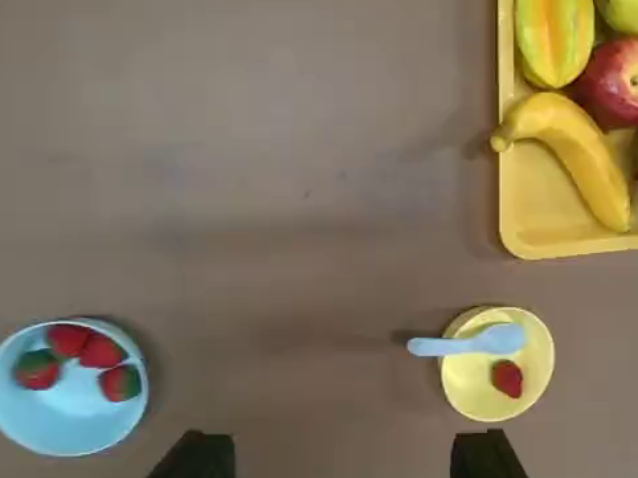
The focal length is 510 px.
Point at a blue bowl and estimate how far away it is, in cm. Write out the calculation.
Pixel: (66, 416)
Endpoints: (65, 319), (65, 456)
Size in the image = 456 - 319 = 137 px
Actual size ≈ 11.7 cm
Depth = focal length · actual size / size in the image = 510 · 11.7 / 137 = 43.6 cm
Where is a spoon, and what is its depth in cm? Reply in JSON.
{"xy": [466, 344], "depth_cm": 48.9}
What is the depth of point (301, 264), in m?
0.482
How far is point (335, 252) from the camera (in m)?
0.487
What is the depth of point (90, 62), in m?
0.408
